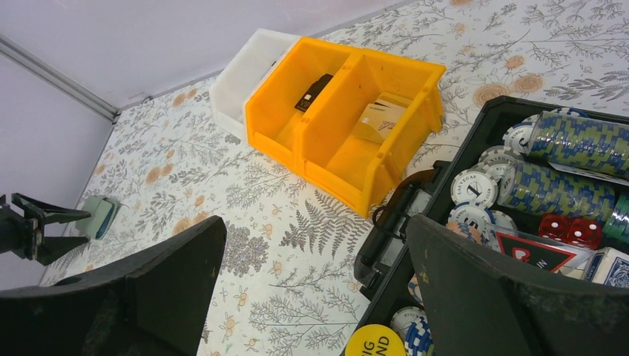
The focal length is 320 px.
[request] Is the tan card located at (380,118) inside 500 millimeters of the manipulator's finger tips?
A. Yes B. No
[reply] A. Yes
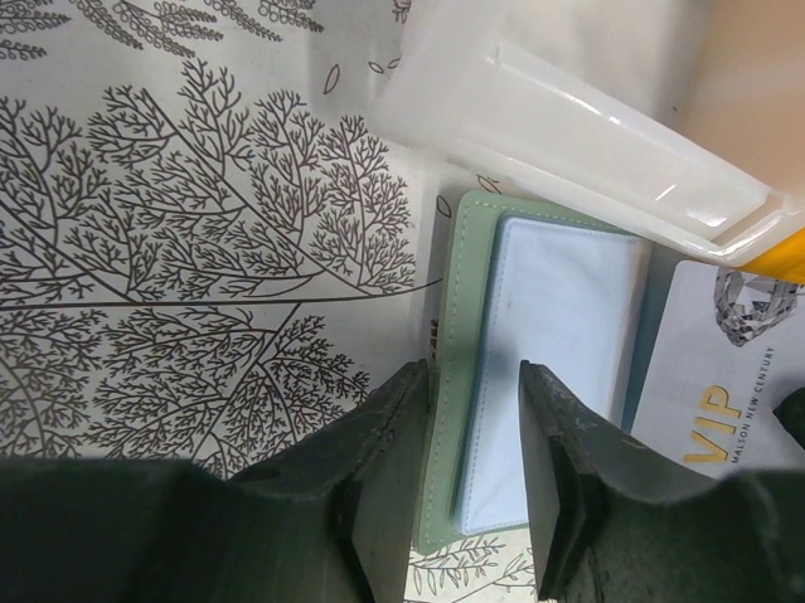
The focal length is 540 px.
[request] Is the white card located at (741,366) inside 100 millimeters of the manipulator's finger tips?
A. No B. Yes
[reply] B. Yes
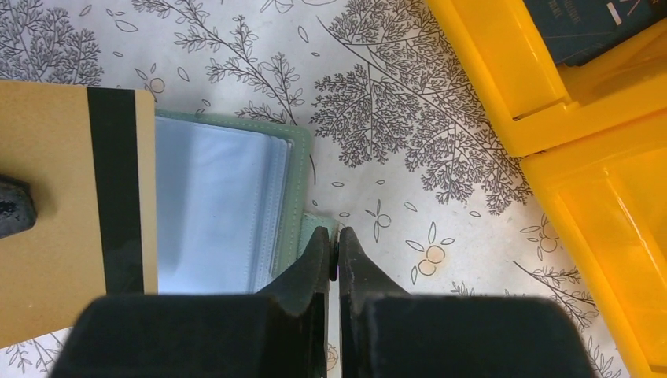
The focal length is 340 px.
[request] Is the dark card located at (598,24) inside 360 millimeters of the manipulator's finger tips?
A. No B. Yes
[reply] B. Yes
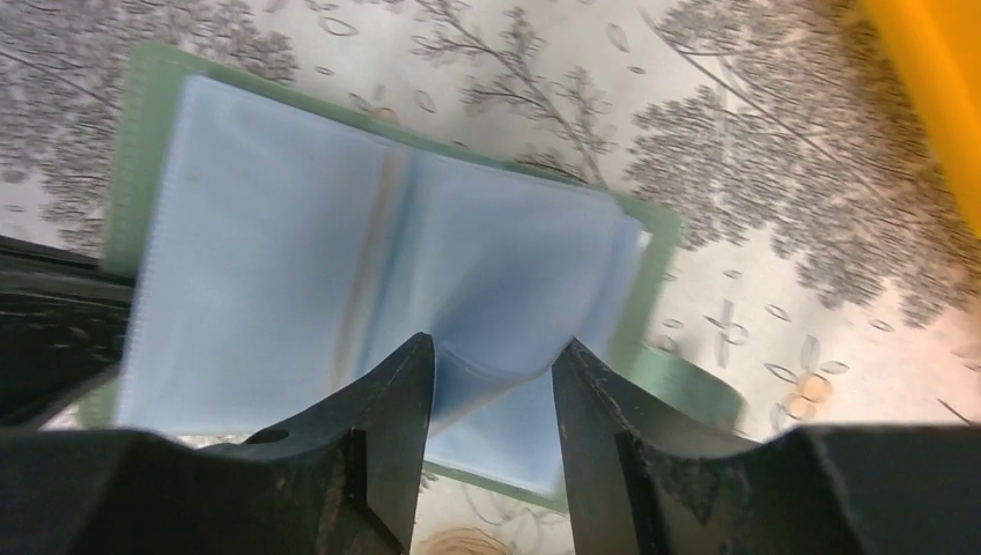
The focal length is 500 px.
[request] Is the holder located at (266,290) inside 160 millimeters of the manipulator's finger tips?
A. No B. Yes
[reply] B. Yes
